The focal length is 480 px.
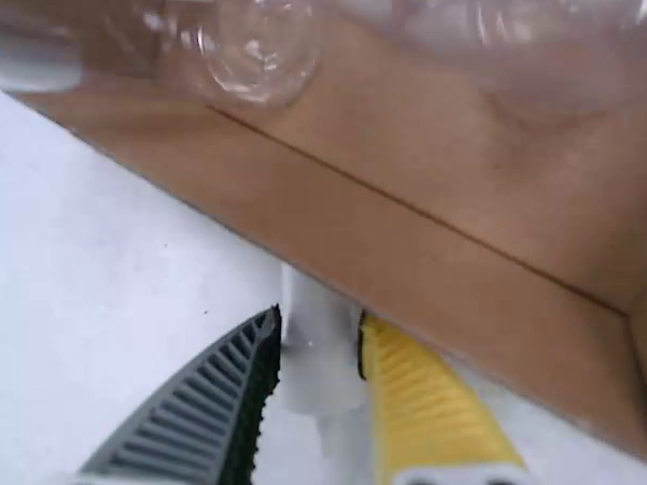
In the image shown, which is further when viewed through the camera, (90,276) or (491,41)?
(90,276)

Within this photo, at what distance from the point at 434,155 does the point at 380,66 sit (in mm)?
26

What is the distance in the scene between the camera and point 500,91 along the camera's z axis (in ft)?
0.35

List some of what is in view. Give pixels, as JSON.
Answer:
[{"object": "brown wall", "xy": [431, 260]}]

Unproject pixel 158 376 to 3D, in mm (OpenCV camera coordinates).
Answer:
(-59, 48, 174)

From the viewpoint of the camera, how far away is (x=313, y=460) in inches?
5.89

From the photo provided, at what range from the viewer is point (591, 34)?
9.9 cm

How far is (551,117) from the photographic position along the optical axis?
0.10 meters

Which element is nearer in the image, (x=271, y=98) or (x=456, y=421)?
(x=456, y=421)

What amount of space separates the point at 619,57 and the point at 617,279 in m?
0.04

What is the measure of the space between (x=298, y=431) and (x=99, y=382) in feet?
0.29

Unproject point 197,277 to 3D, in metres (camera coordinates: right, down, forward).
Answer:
(-0.041, 0.012, 0.159)

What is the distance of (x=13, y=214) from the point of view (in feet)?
0.65

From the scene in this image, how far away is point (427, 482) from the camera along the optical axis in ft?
0.25

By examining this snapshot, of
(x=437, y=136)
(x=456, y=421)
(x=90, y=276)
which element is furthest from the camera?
(x=90, y=276)

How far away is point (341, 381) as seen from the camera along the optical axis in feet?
0.41

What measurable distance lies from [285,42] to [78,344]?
5.61 inches

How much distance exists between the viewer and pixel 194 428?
3.43 inches
